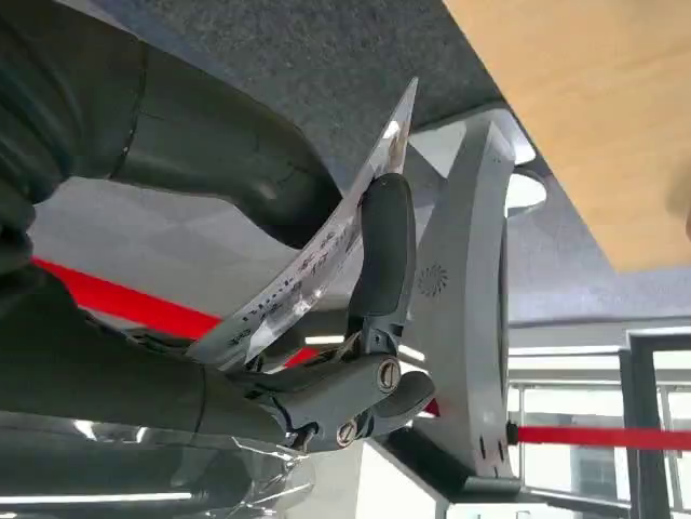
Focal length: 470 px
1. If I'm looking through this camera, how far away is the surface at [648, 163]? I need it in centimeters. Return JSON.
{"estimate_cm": 31.9}
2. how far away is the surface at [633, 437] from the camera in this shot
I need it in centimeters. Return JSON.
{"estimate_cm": 120.8}
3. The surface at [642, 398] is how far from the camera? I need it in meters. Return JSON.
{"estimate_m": 2.964}
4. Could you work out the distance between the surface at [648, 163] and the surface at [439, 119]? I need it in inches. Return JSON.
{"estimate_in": 48.3}
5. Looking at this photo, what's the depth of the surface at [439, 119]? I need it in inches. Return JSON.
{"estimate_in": 58.4}
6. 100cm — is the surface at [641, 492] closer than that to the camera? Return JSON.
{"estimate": false}
